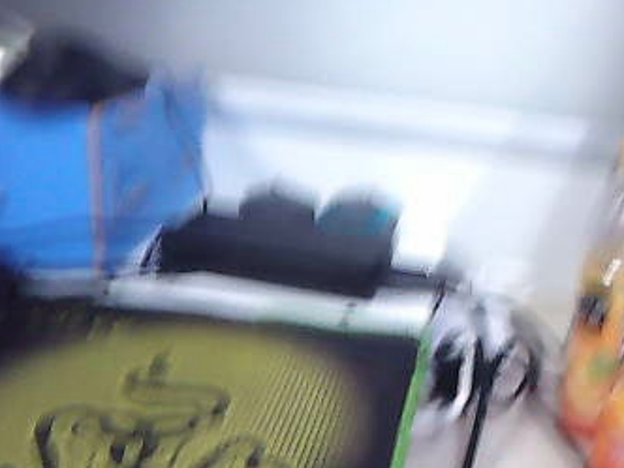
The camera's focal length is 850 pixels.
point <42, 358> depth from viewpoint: 50.5 centimeters
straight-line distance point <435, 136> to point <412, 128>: 2.0 centimeters
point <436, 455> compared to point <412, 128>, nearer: point <436, 455>
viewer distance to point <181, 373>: 49.1 centimeters
